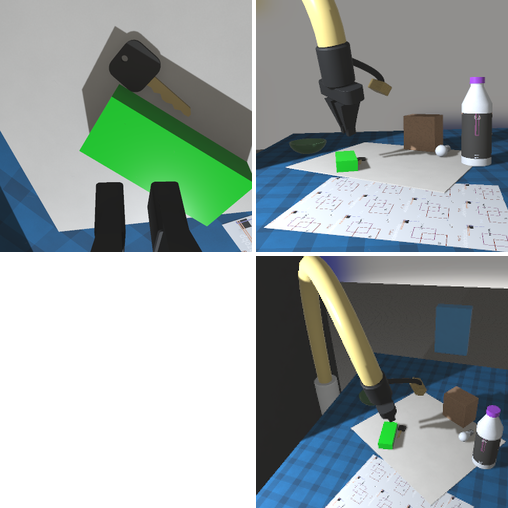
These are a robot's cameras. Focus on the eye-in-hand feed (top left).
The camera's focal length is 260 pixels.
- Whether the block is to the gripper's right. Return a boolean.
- true
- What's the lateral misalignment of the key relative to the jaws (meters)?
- right by 0.009m
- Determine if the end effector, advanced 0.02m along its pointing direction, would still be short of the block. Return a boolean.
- true
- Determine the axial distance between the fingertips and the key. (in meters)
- roughly 0.072m
